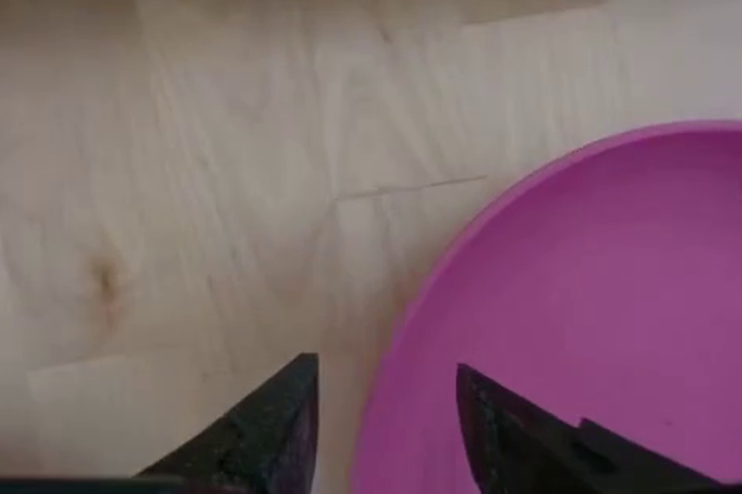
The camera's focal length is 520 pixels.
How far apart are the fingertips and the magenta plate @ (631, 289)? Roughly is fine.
93 millimeters
